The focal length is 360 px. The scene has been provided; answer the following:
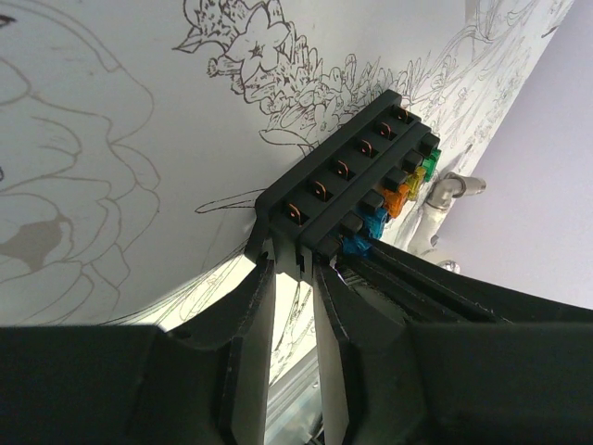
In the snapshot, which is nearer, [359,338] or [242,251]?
[359,338]

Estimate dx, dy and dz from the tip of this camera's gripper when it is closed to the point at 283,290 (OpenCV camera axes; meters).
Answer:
(-0.002, 0.021, 0.064)

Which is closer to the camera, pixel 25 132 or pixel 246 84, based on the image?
pixel 25 132

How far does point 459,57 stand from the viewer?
236 millimetres

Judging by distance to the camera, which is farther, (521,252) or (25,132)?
(521,252)

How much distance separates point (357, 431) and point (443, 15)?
19.4 cm

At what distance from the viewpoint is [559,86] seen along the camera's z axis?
1.821ft

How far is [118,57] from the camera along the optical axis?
72 mm

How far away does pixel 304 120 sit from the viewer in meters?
0.135

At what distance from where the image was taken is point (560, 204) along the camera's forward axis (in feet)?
1.994

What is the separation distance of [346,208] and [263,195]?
33 mm

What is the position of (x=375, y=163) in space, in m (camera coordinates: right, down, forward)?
(0.034, -0.026, 0.159)

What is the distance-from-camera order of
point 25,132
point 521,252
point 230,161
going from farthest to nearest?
point 521,252 → point 230,161 → point 25,132

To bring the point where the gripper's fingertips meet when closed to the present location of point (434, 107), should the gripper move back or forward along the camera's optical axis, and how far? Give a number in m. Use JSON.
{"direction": "forward", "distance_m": 0.102}

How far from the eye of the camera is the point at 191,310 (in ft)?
0.477

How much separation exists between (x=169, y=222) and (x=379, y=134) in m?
0.104

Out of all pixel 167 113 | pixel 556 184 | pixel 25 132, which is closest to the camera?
pixel 25 132

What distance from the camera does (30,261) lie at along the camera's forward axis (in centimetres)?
8.0

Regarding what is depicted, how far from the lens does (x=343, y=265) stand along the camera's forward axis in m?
0.147

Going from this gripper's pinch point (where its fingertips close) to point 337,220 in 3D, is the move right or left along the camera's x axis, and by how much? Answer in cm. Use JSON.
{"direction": "right", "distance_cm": 2.2}

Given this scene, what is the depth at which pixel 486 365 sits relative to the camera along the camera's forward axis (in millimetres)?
32

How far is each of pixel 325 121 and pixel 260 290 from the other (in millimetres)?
75

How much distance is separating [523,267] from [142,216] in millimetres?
747

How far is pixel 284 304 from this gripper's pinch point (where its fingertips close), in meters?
0.087

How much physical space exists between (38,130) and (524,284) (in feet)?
2.612

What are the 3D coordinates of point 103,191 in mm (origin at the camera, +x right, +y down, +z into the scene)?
(-46, -8, 85)

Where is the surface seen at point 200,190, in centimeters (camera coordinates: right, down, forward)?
(-3.0, -1.0, 11.1)
